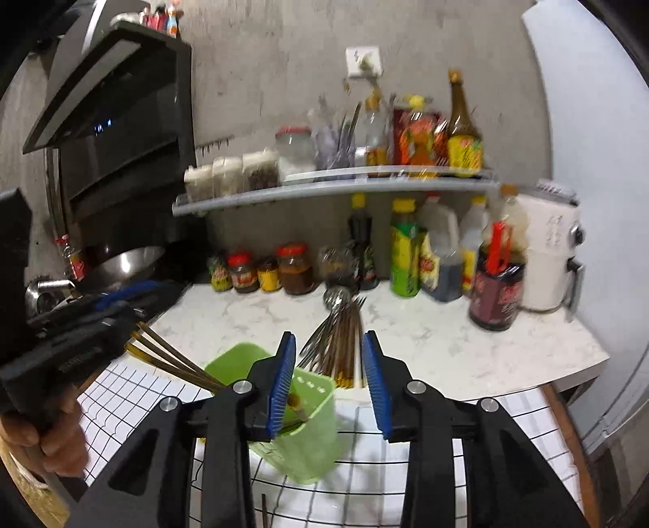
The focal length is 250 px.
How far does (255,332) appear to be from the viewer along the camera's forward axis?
0.55m

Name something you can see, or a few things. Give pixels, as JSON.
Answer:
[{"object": "checked cloth", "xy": [527, 427]}]

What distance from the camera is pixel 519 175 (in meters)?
0.51

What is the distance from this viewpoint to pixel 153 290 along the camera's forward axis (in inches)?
5.37

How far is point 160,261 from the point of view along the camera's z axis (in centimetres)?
66.5

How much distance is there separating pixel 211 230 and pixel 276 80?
493 millimetres

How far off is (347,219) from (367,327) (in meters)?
0.28

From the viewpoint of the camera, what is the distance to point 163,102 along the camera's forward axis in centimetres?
49.2

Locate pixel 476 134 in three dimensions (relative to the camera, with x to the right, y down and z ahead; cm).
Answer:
(32.2, -30.9, 40.3)

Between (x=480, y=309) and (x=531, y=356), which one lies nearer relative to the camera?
(x=531, y=356)

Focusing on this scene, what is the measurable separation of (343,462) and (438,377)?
0.21 metres

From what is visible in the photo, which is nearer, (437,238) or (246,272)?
(437,238)

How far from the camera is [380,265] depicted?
67.3cm

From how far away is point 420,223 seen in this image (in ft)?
1.85

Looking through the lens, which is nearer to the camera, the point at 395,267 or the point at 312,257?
the point at 395,267

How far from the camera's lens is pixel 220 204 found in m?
0.54

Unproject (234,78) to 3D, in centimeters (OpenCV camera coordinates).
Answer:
(-26.7, -57.0, 50.8)

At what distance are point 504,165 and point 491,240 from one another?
319 mm
